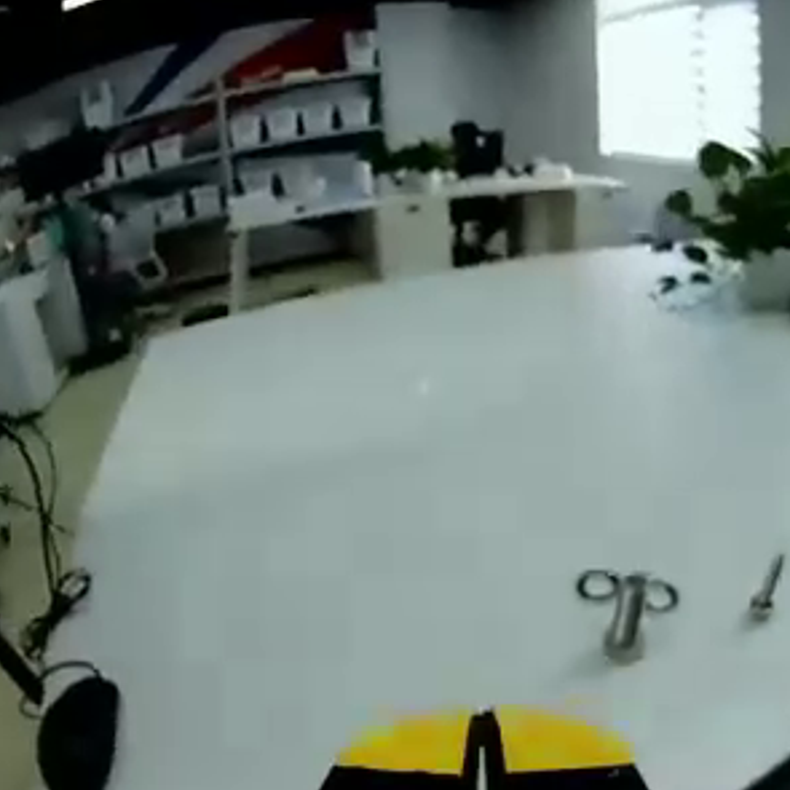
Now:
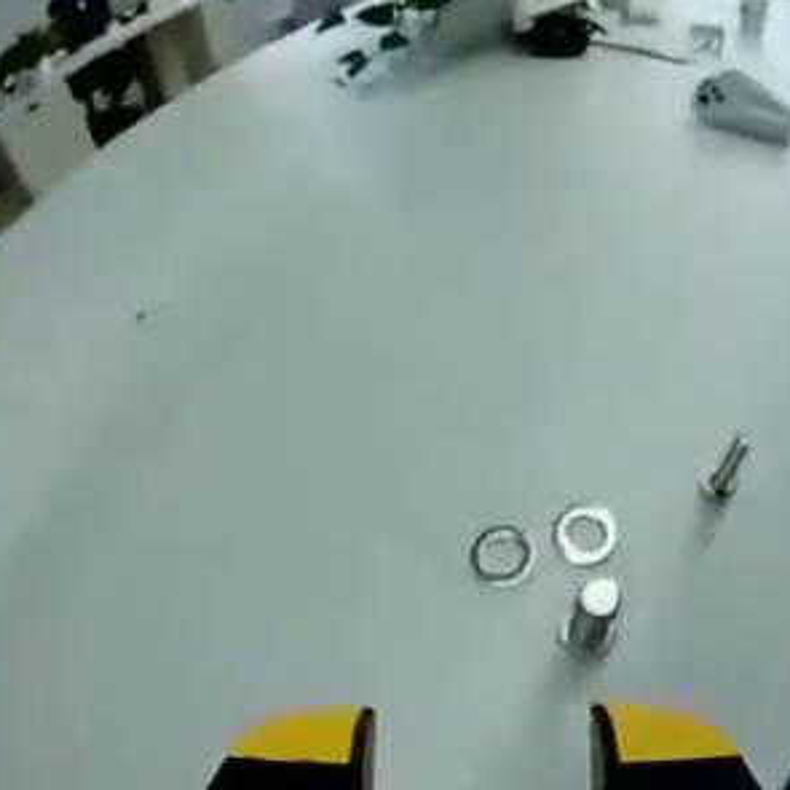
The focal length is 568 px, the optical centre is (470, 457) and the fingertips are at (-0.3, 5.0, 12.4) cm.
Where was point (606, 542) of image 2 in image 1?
[673, 602]
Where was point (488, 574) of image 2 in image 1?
[586, 593]
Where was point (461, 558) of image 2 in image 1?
[569, 580]
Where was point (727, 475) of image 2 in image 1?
[769, 589]
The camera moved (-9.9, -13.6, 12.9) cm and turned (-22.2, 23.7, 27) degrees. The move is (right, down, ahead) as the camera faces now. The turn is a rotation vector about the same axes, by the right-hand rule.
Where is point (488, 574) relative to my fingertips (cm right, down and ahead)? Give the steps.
In image 1: (586, 593)
Lens distortion: small
With the camera's turn undone = (586, 593) rotated by (22.2, -23.7, -27) degrees = (350, 363)
Disparity in y = 363 − 574 = -211 px
Pixels from centre = 363 − 457 = -94 px
Depth = (focal length × move down − pixels from centre × move ahead) / disparity = (568 × (-13.6) − (-94) × 12.9) / (-211) = (-7724.8 − (-1212.6)) / (-211) = -6512.2 / (-211) = 30.9 cm
Right of the camera = (x − centre x) × depth / focal length = (488 − 470) × 30.9 / 568 = 1.0 cm
Down from the camera = (y − centre y) × depth / focal length = (574 − 457) × 30.9 / 568 = 6.4 cm
From the fingertips = (right, down, depth) − fingertips = (1.0, 6.4, 30.9) − (-0.3, 5.0, 12.4) = (1.3, 1.4, 18.5) cm
If I closed now, would that point be between the fingertips? no
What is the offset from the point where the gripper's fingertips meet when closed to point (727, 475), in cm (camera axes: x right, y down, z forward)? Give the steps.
In image 1: (769, 589)
Lens distortion: too large to triangulate
Depth ≈ 28.7 cm
Right of the camera ≈ 14.0 cm
Down from the camera ≈ 1.0 cm
From the fingertips = (right, down, depth) − fingertips = (14.0, 1.0, 28.7) − (-0.3, 5.0, 12.4) = (14.3, -4.0, 16.3) cm
If I closed now, would that point be between the fingertips? no
